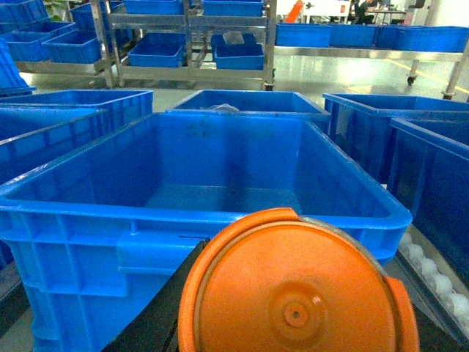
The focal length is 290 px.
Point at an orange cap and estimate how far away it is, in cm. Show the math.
Position in the image: (297, 293)
Opposite edges: (186, 279), (397, 279)
Size in the image = 397 - 186 = 211 px
Physical size ~ 4.7 cm
Distance = focal length * physical size / size in the image = 290 * 4.7 / 211 = 6.5 cm
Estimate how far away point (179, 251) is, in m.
0.200
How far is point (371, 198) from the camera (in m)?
0.265
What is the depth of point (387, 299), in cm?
6.4
